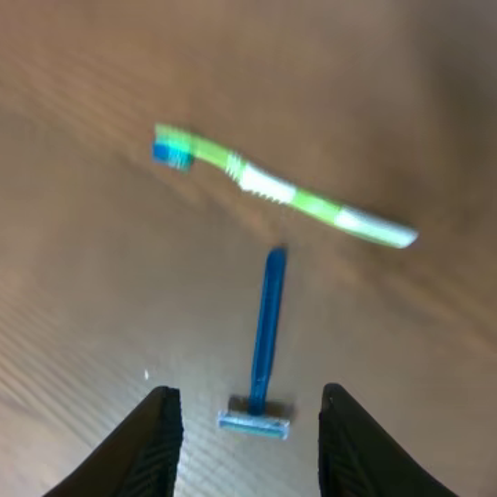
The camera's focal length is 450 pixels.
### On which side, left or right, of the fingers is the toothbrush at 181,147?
left

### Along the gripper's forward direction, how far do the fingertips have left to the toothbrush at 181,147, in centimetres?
24.1

